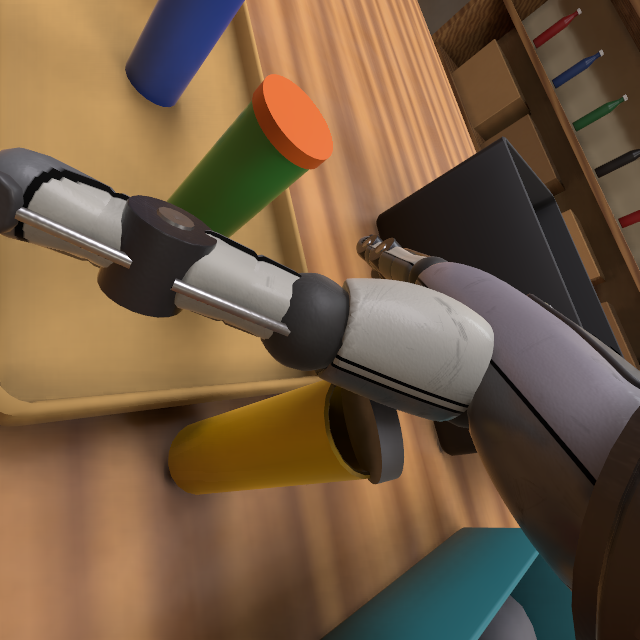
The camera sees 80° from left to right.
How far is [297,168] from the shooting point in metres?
0.12

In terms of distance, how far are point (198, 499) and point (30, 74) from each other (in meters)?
0.17

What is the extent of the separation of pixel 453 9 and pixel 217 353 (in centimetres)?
446.2

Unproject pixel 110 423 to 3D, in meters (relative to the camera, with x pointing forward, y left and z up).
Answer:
(0.131, 0.072, -0.035)

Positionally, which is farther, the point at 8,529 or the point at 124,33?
the point at 124,33

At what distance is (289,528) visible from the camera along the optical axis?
16.6 cm

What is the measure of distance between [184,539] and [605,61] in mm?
3582

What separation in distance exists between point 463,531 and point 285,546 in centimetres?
14.1

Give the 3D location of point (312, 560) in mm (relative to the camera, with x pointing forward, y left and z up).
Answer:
(169, 3, -106)

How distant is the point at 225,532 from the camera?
14.6 cm

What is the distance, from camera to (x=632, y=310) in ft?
7.86

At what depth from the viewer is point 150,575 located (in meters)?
0.12

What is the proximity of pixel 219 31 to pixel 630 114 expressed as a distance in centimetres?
327.3

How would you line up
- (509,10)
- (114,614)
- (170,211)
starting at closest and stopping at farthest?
(170,211) < (114,614) < (509,10)

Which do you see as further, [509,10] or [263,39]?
[509,10]

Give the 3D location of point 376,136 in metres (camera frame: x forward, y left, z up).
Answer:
(0.394, -0.058, 0.189)

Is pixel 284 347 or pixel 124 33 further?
pixel 124 33

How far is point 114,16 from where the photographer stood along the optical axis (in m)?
0.19

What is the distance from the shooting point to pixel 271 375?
0.595 ft

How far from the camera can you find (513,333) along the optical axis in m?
0.07

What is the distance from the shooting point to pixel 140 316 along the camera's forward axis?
0.15 meters

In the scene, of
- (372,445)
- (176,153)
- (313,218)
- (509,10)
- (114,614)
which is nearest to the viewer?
(372,445)

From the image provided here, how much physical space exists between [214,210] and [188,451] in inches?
3.22
